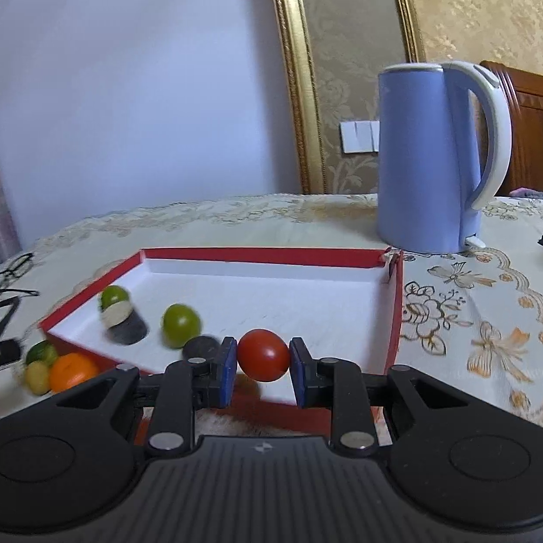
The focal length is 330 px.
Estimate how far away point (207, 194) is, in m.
1.038
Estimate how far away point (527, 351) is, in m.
0.189
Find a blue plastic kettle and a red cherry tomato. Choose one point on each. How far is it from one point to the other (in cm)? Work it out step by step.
Blue plastic kettle: pixel (434, 192), depth ≈ 33.5 cm
Red cherry tomato: pixel (262, 351), depth ≈ 13.0 cm
Gap in the image plane ≈ 23.4 cm
Depth gap = 33.5 - 13.0 = 20.5 cm
Straight-line distance = √(gap in the image plane² + depth gap²) = √(23.4² + 20.5²) = 31.1 cm
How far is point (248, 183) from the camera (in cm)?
101.4
